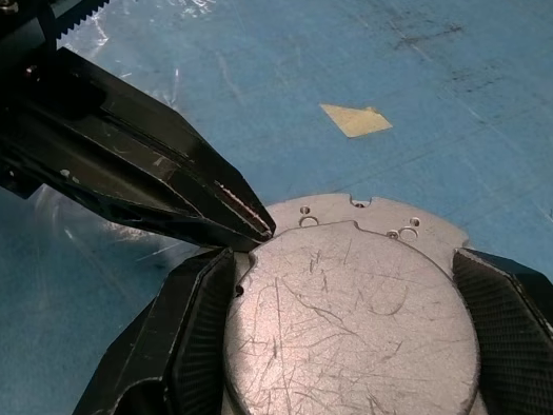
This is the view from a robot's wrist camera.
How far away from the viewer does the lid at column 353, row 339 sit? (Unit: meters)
0.083

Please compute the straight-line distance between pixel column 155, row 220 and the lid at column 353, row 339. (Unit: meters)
0.056

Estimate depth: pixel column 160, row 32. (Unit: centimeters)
26.1

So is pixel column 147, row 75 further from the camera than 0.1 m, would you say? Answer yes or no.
Yes.

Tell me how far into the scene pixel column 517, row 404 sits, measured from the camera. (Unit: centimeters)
7.0

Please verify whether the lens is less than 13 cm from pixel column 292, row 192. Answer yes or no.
No.

